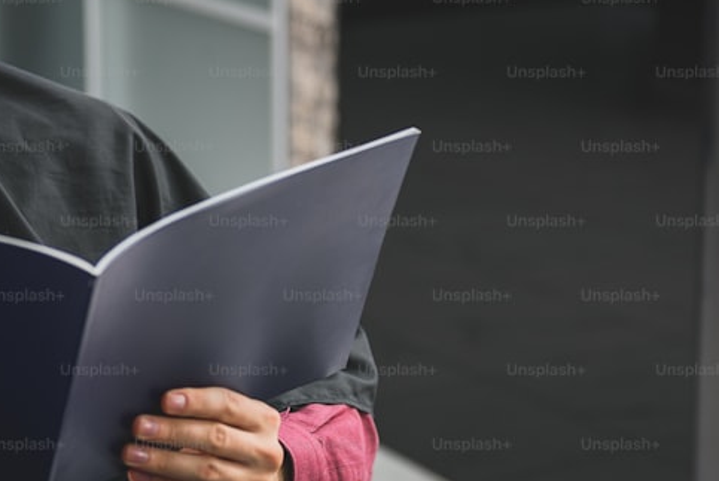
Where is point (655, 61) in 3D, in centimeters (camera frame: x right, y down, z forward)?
(47, -28, 285)

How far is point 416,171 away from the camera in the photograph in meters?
3.42

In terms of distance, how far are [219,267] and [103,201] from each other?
46 centimetres

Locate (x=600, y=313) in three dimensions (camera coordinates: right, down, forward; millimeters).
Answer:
(402, 121, 3028)

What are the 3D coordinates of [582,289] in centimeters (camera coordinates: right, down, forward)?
(38, 8, 306)

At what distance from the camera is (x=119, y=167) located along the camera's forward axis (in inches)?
70.3

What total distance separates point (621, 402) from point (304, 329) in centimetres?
164

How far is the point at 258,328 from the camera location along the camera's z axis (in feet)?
4.65

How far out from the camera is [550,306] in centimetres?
315

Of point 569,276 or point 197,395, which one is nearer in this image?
point 197,395

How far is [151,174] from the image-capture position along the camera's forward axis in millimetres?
1805

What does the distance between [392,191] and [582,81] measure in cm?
157

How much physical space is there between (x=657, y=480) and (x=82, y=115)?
57.9 inches

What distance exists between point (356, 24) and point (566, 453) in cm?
96

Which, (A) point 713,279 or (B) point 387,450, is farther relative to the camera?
(B) point 387,450

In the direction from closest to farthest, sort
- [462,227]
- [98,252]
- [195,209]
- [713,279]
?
[195,209] → [98,252] → [713,279] → [462,227]

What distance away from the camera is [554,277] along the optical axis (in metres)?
3.12

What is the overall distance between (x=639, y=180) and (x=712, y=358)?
12.0 inches

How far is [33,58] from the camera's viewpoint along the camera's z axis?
5250 mm

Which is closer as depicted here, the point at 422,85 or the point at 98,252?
the point at 98,252

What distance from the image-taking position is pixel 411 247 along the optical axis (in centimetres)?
349

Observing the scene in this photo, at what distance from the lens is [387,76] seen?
347 centimetres

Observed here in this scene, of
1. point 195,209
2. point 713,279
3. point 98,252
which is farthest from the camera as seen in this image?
point 713,279
